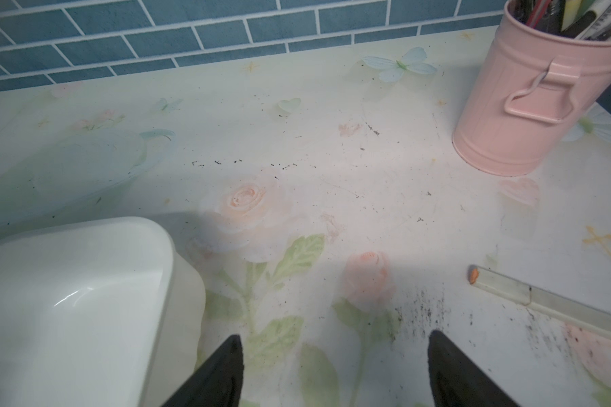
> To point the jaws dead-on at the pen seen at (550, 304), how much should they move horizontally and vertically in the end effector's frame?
6.4 inches right, then 1.7 inches down.
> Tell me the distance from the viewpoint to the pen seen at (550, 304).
6.6 inches.
